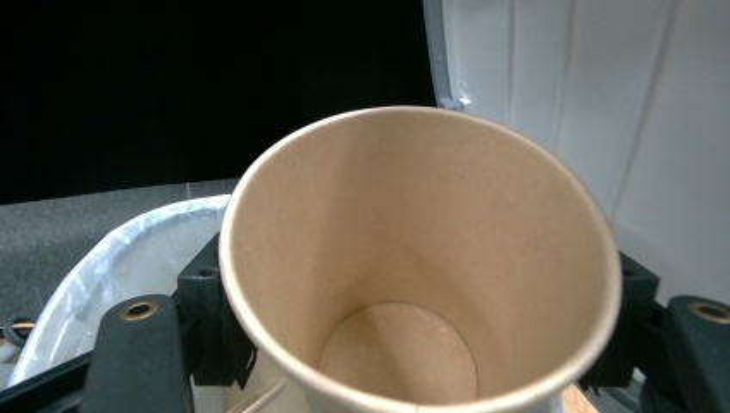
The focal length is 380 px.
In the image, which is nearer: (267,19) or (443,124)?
(443,124)

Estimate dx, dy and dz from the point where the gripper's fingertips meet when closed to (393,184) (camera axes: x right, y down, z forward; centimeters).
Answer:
(0.0, -1.3, 0.3)

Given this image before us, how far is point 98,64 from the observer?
1.650 ft

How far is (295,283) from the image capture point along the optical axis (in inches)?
4.07

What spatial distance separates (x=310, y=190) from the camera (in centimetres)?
9.7

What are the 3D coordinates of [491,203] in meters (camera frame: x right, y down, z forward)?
(0.034, -0.001, 0.099)

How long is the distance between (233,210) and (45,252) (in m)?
1.960

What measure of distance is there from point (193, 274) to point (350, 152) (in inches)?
1.94

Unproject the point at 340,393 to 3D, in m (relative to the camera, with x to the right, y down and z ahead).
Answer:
(-0.003, 0.025, 0.049)

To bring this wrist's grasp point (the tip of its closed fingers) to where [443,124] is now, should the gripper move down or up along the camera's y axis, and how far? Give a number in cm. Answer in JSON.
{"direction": "up", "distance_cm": 2.7}

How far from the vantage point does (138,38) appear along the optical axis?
0.487 metres

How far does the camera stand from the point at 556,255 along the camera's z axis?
8.3 centimetres

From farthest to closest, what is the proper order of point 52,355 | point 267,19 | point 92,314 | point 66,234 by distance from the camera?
point 66,234 > point 267,19 > point 92,314 > point 52,355

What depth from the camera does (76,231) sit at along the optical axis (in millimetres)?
1653

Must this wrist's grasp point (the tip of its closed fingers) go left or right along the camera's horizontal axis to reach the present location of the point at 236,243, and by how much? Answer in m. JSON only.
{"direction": "left", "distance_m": 0.033}

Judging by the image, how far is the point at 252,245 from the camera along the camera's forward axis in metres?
0.079

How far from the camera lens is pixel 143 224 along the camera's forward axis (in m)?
0.200

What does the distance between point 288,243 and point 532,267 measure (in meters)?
0.061

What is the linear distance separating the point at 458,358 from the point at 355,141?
92 millimetres

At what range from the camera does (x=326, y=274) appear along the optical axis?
12.9 centimetres

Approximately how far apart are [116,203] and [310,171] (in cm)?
212.0

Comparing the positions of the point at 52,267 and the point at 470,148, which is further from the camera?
the point at 52,267

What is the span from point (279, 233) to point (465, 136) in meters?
0.052

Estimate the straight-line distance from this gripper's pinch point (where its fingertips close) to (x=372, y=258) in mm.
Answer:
35

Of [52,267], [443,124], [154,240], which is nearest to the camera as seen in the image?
[443,124]

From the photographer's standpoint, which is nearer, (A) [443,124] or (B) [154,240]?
(A) [443,124]

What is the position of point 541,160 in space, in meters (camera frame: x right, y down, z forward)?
(0.040, -0.010, 0.084)
